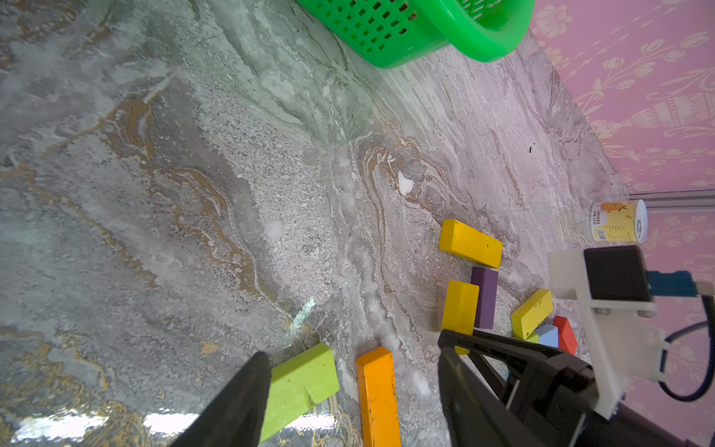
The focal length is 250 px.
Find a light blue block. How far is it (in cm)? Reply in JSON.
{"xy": [547, 335], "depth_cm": 34.9}
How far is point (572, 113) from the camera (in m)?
0.458
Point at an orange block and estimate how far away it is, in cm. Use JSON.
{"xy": [377, 399], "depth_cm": 19.4}
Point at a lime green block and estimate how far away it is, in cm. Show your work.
Pixel: (302, 383)
Endpoints: (276, 366), (307, 412)
Span in the image = sqrt((307 - 276)^2 + (412 - 366)^2) = 55 px
True span ≈ 3.5 cm
Depth = focal length * true span / span in the image = 250 * 3.5 / 55 = 15.9 cm
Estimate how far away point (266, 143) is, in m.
0.168
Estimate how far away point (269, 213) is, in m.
0.168
